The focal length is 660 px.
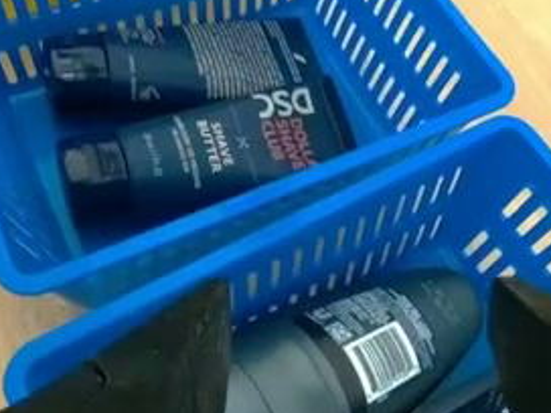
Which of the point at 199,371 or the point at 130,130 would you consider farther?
the point at 130,130

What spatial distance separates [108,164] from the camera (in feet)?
0.653

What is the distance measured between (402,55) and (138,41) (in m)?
0.091

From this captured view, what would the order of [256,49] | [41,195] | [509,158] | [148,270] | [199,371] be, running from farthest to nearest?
1. [256,49]
2. [41,195]
3. [509,158]
4. [148,270]
5. [199,371]

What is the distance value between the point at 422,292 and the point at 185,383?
0.128 meters

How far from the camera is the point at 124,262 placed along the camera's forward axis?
0.156 m

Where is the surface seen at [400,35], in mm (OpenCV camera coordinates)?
(43, -59, 226)

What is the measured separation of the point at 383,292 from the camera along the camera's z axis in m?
0.190

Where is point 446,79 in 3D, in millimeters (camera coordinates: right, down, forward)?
(56, -41, 212)

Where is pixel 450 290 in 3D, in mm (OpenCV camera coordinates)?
(53, 26, 199)

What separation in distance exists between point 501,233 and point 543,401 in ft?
0.397

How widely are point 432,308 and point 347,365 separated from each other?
0.037m

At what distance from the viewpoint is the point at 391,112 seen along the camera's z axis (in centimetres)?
24.1

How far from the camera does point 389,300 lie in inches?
7.39

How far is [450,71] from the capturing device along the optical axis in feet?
0.687

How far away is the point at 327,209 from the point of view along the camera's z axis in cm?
16.7

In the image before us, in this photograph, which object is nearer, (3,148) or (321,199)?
(321,199)

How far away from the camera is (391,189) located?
17.7 centimetres

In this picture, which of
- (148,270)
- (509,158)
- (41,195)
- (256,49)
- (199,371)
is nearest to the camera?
(199,371)

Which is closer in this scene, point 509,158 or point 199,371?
point 199,371

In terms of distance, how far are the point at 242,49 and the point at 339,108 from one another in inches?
1.63

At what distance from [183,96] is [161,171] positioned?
35 mm

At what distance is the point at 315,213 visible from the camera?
0.166m
